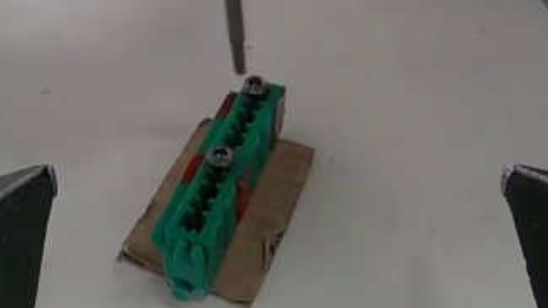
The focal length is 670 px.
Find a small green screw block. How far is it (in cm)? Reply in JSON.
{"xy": [208, 202], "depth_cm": 12.7}
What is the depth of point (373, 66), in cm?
16.9
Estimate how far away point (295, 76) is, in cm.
16.7
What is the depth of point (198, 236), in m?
0.120
